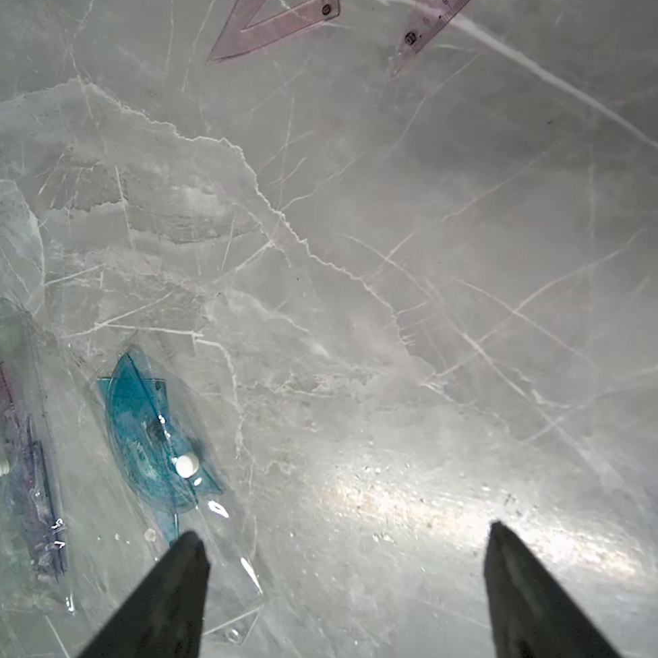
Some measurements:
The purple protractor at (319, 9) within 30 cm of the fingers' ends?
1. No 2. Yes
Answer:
2
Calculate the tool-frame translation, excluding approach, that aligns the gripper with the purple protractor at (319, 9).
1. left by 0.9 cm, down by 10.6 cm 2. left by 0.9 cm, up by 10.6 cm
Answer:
2
